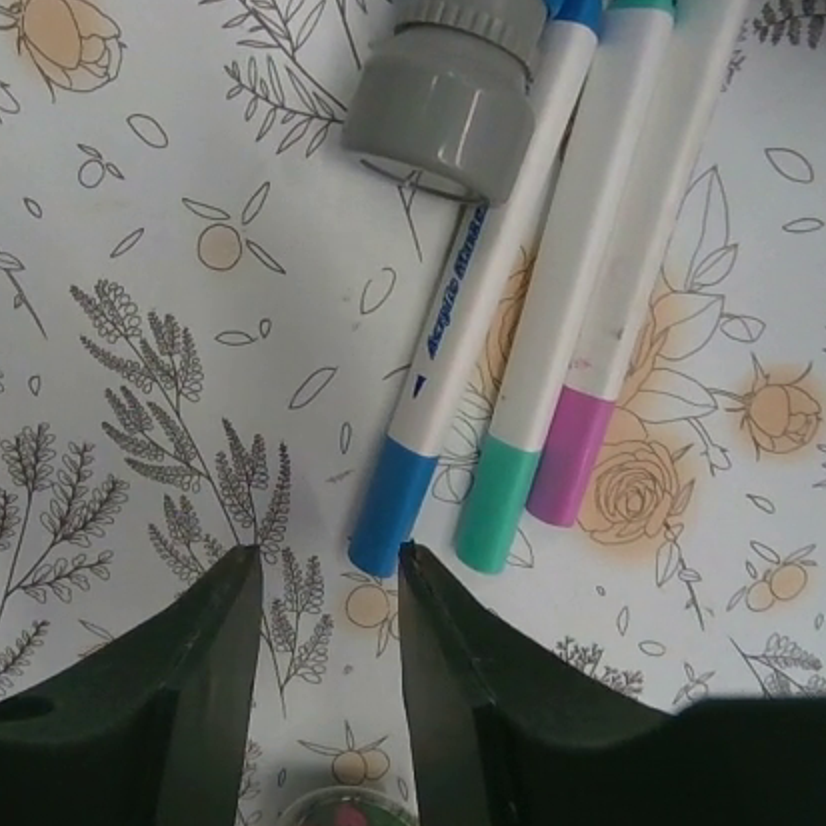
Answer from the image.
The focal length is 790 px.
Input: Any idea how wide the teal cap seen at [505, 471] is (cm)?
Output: Best guess: 1.2 centimetres.
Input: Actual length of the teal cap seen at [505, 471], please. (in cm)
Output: Around 3.0 centimetres long.
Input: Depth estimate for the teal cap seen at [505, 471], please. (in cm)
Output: Its depth is about 17.0 centimetres.
